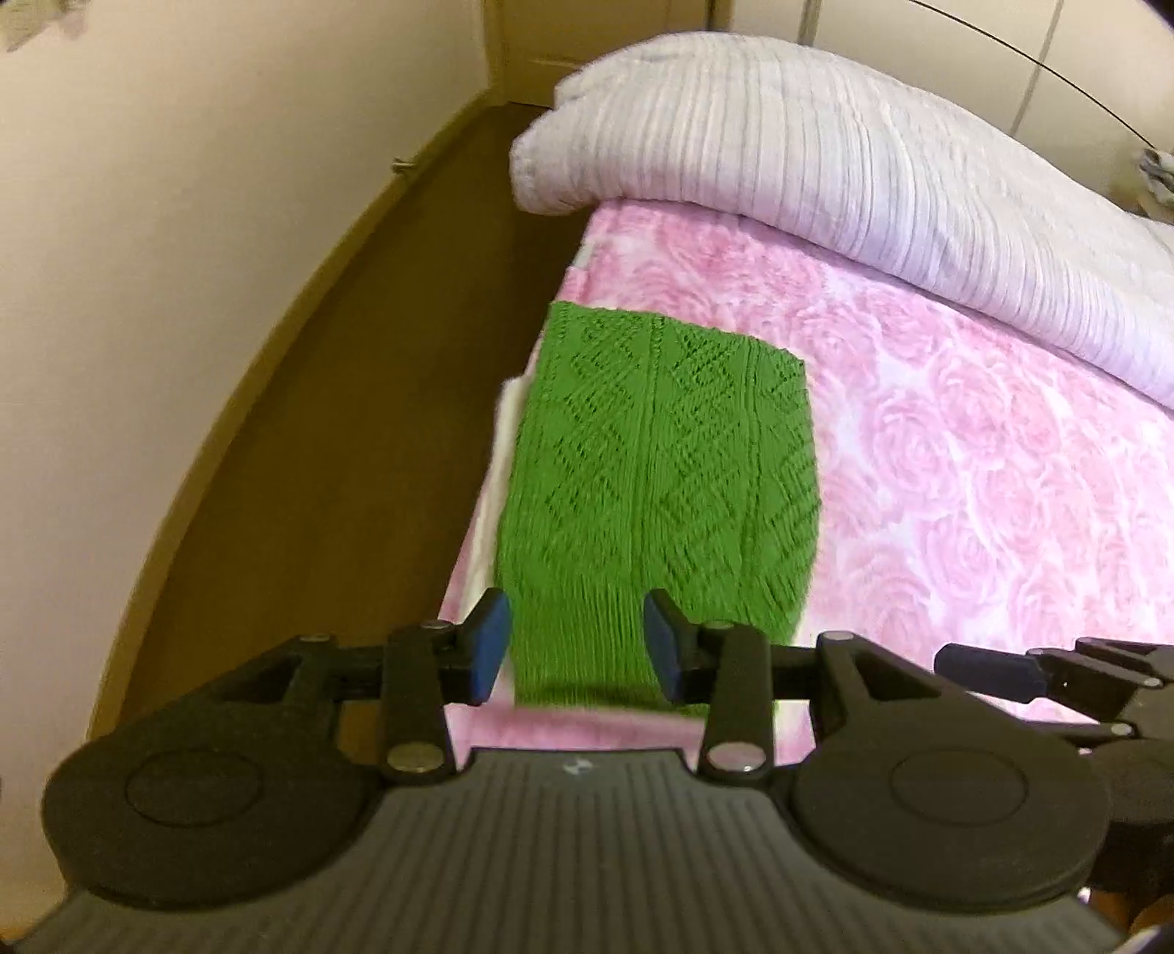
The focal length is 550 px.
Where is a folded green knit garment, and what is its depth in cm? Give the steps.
Location: (661, 478)
Opposite edges: (506, 498), (816, 537)
Span in pixels = √((816 - 506)² + (537 - 498)²) = 312 px
Physical span ≈ 19.4 cm
Depth = focal length × physical span / span in pixels = 550 × 19.4 / 312 = 34.2 cm
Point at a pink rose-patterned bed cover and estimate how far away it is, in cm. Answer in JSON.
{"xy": [991, 500], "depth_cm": 43.2}
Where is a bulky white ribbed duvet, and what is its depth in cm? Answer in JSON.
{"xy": [844, 162], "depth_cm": 51.5}
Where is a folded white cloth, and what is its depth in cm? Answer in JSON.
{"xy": [500, 478], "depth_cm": 35.4}
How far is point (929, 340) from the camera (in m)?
0.530
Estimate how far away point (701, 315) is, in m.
0.528
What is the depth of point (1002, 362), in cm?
52.5
